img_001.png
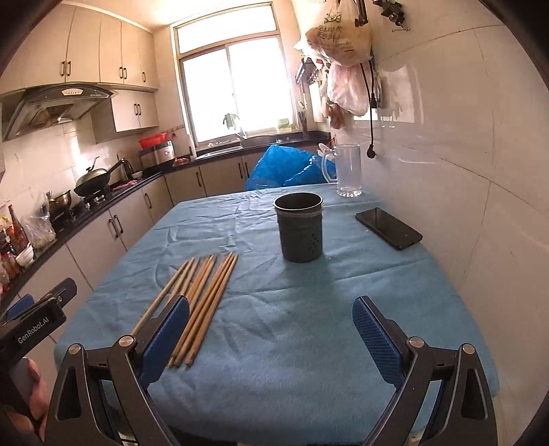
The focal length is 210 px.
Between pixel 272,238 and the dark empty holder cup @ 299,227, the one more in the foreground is the dark empty holder cup @ 299,227.
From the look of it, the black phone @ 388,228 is 39 cm from the camera.
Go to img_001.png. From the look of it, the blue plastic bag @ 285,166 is 96 cm from the camera.
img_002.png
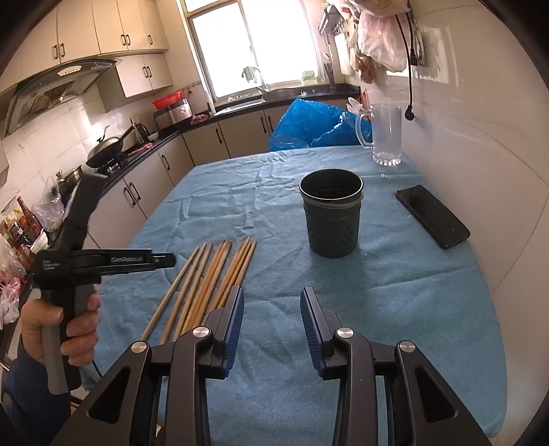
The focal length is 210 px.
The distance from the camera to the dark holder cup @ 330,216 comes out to 24 cm.
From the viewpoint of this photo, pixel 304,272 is 28 cm away.
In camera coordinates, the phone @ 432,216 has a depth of 29 cm.
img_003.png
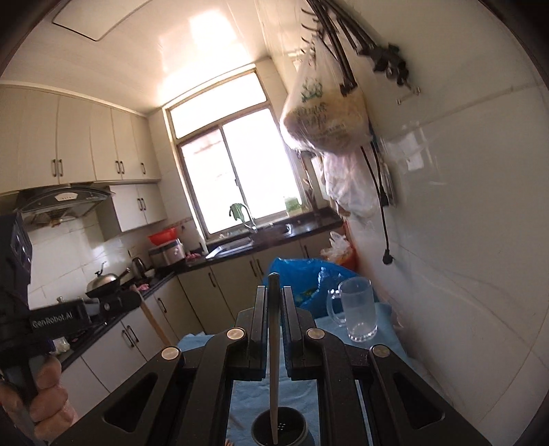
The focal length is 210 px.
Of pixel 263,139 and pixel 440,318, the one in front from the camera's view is pixel 440,318.
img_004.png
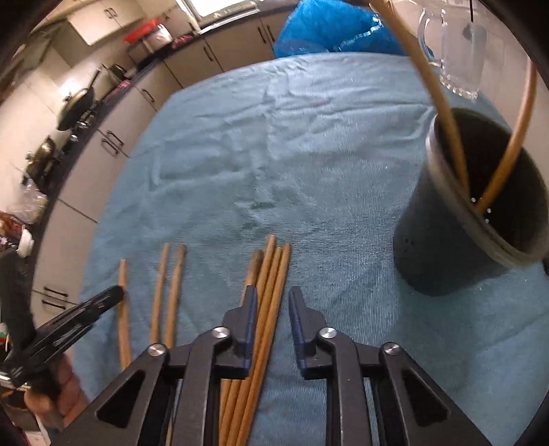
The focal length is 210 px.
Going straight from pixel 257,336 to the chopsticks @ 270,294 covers 3 cm.
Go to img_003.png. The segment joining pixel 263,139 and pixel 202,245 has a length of 122 cm.
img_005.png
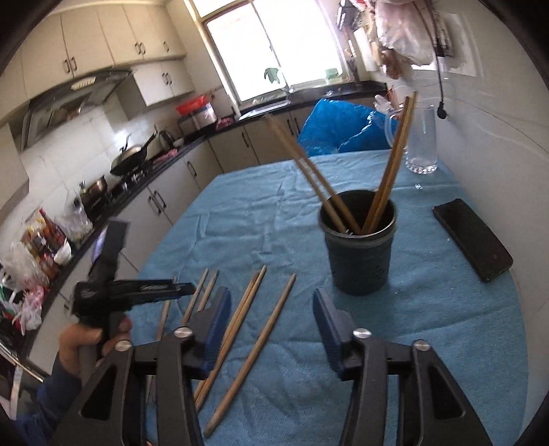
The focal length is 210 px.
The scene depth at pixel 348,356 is 7 cm.
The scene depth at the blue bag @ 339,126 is 71 cm.
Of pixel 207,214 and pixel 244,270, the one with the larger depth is pixel 207,214.
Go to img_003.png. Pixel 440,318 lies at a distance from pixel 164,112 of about 284 cm.
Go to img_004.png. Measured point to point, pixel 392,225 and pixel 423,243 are 6 cm apart.
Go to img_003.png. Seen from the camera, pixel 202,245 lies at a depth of 193 cm.
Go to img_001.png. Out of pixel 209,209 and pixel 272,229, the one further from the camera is pixel 209,209.
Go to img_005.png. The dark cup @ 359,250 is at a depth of 18 cm.
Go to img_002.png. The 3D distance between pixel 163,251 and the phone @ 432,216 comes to 51 cm.
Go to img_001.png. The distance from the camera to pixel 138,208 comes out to 129 cm.
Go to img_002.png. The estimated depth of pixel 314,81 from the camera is 155 cm.
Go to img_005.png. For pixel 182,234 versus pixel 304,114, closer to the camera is pixel 182,234.
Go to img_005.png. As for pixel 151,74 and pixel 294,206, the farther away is pixel 151,74.
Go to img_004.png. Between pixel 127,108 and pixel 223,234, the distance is 119 cm.
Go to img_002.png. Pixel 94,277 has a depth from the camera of 13 cm.
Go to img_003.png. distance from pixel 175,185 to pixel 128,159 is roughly 63 cm
